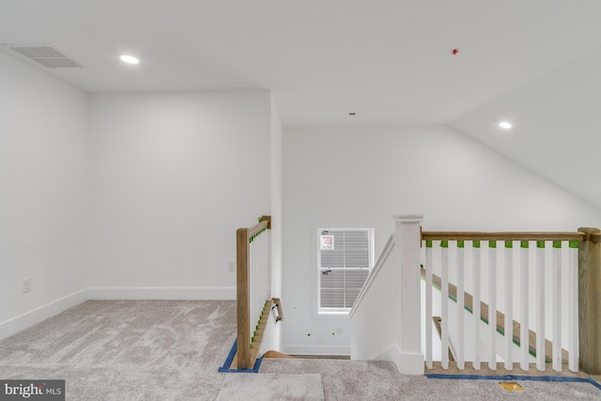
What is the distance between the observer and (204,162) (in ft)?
10.4

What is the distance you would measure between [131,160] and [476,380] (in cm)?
369

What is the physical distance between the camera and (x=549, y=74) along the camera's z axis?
2.64 m

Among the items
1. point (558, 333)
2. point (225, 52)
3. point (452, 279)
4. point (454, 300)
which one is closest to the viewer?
point (558, 333)

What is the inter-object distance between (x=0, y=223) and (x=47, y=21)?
1.62 metres

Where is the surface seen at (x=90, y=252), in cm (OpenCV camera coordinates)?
(-238, 58, 315)

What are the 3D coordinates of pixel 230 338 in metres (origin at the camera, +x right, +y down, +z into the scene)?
(-0.57, 1.12, 2.26)

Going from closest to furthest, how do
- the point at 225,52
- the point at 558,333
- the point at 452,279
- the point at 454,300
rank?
1. the point at 558,333
2. the point at 225,52
3. the point at 454,300
4. the point at 452,279

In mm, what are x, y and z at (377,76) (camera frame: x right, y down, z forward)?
(786, -1257, 2822)

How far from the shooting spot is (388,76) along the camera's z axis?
9.27 ft

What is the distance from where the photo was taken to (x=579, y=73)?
96.3 inches

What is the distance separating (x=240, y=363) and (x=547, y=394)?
1.85 metres

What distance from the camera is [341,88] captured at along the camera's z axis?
3.13m

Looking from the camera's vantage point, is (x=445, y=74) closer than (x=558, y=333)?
No

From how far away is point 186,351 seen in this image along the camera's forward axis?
2.07 meters

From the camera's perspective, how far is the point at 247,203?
3158 mm

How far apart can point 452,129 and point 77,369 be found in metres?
5.38

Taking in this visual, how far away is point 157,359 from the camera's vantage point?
197 cm

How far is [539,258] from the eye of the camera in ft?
6.14

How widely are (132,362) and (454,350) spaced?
10.1 ft

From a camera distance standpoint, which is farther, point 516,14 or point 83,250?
point 83,250

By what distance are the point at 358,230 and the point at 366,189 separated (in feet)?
2.43

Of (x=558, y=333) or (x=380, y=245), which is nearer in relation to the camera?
(x=558, y=333)
